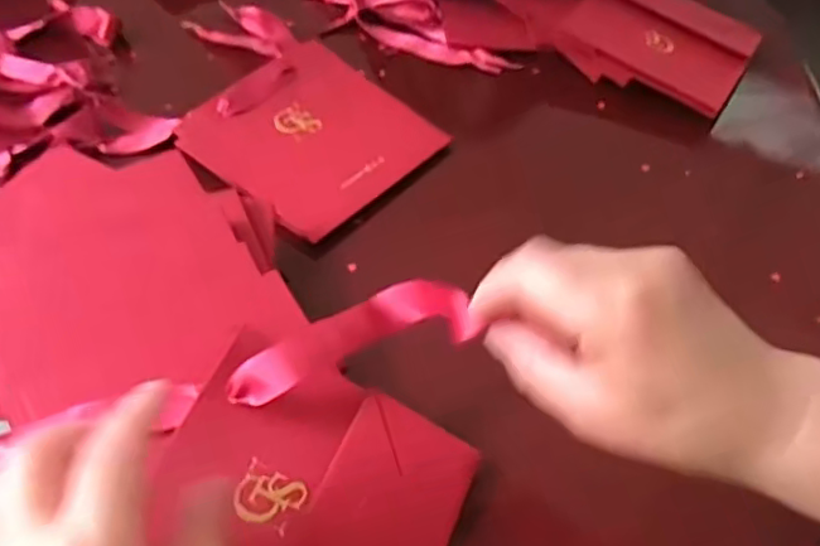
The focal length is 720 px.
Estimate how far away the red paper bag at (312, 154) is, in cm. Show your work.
Edge pixels: (176, 139), (448, 142)
Physical size ≈ 19.2 cm
Size in pixels = √((448 - 176)² + (142 - 139)²) = 272 px
Depth = focal length · physical size / size in pixels = 720 · 19.2 / 272 = 50.8 cm
